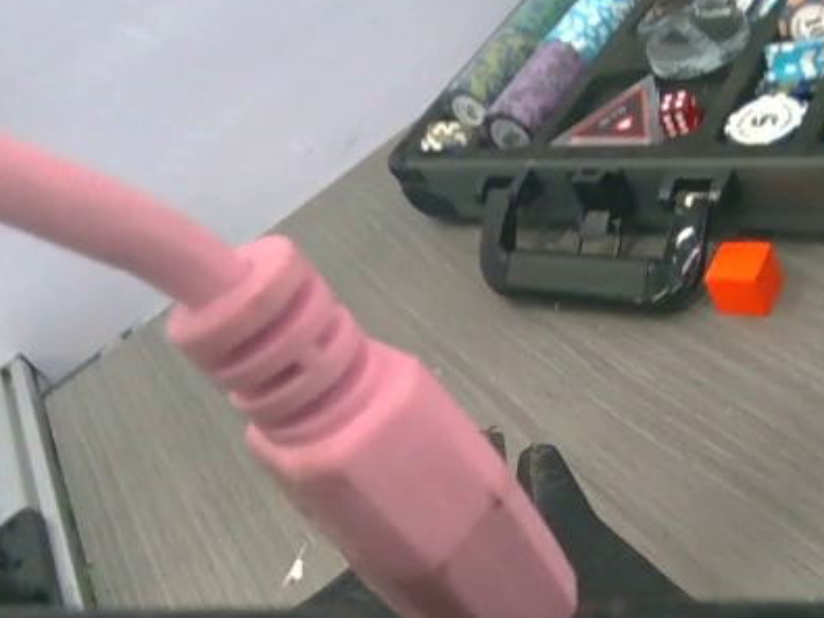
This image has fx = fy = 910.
Q: What depth does the camera see the orange cube at pixel (743, 278) at in cm? Digits only.
A: 41.1
Q: How much jaw opening does the orange cube at pixel (743, 278) require in cm? Digits only.
A: 3.6
